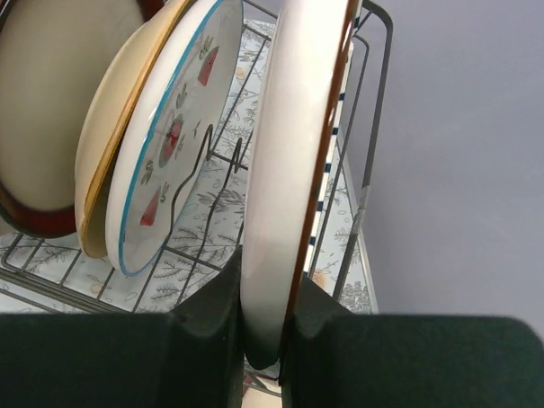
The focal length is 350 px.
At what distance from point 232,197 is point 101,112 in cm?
21.7

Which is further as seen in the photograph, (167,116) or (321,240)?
(321,240)

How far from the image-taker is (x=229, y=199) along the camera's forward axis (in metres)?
0.375

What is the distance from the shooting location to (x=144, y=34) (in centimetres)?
17.3

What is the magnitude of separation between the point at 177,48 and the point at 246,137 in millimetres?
245

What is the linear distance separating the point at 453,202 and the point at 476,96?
105 mm

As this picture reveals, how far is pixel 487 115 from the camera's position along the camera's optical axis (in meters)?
0.330

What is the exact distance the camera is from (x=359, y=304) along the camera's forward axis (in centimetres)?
40.8

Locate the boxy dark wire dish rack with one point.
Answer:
(377, 103)

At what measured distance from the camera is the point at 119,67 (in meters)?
0.172

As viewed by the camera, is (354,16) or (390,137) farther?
(390,137)

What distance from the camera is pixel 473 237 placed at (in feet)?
1.122

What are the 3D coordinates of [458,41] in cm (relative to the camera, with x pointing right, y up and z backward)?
(18.7, 16.4, -35.7)

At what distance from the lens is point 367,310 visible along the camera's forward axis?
16.18 inches

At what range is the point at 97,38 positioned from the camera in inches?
8.46

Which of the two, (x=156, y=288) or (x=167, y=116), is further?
(x=156, y=288)

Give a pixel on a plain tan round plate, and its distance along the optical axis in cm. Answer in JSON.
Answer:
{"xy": [104, 159], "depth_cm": 15.6}

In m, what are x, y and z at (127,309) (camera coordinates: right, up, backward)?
(-0.126, -0.092, -0.302)

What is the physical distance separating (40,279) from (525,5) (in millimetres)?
465
